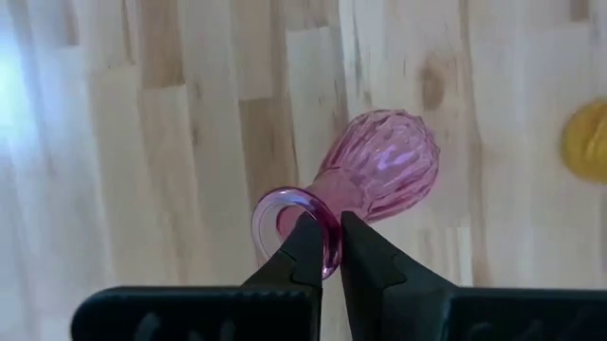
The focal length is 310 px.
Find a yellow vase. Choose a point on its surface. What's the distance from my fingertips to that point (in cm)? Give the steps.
Where the fingertips would meet: at (333, 227), depth ≈ 11.0 cm
Yellow vase: at (584, 133), depth ≈ 21.1 cm
Ahead = object depth - fingertip depth = 21.1 - 11.0 = 10.1 cm
Right of the fingertips ≈ 18.3 cm
Down from the fingertips ≈ -4.7 cm
Distance = √(ahead² + right² + down²) = √(10.1² + 18.3² + (-4.7)²) = 21.4 cm
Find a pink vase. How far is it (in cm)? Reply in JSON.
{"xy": [377, 170], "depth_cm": 13.9}
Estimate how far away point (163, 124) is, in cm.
26.2
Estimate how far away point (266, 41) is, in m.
0.25
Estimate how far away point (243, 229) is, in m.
0.26
